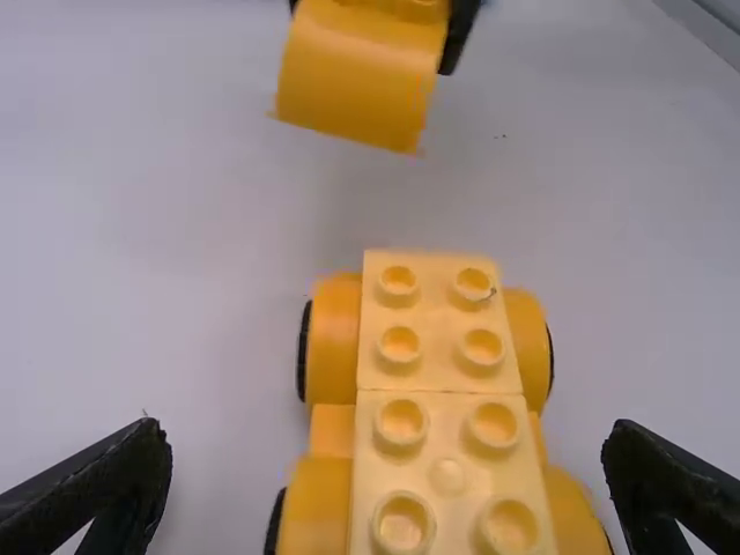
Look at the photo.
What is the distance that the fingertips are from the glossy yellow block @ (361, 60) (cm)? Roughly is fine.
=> 8 cm
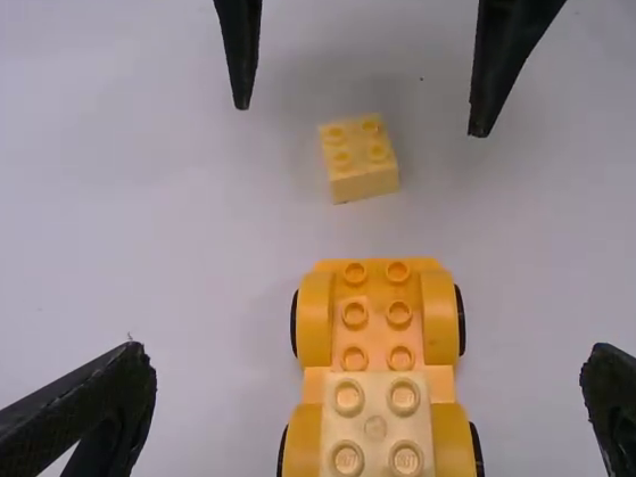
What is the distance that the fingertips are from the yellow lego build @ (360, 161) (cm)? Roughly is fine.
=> 12 cm
